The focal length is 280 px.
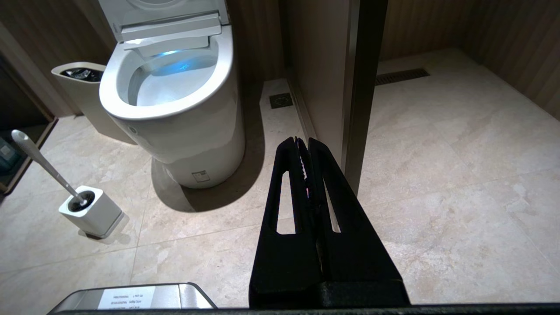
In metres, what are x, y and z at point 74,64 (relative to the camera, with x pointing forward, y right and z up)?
(1.144, -0.845, 0.393)

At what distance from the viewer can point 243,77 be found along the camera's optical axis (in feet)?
4.666

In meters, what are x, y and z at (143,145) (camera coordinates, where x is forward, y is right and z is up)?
(0.768, -0.374, 0.039)

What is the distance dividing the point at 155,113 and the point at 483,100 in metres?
1.231

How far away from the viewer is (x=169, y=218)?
933mm

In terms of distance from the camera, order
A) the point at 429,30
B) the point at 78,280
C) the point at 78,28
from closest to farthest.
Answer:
the point at 78,280
the point at 78,28
the point at 429,30

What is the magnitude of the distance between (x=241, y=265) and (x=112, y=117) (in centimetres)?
51.6

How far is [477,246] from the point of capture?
767 millimetres

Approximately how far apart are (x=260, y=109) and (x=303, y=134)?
0.271 meters

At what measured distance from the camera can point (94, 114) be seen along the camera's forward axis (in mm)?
1170

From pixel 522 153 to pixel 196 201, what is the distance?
1137 mm

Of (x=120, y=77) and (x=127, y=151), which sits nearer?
(x=120, y=77)

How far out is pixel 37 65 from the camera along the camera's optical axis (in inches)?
47.75

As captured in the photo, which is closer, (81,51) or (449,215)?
(449,215)

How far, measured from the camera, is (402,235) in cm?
81.4

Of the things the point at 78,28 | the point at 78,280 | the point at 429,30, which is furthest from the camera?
the point at 429,30

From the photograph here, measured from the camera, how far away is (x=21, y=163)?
1194 millimetres

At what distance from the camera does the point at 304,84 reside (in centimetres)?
107.3

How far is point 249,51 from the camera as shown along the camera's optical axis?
132.3cm

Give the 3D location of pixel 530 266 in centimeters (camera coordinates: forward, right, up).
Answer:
(71.9, 65.7, -28.0)

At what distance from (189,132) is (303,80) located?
53.8cm

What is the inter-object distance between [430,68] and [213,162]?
1103mm

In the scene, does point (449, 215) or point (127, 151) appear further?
point (127, 151)
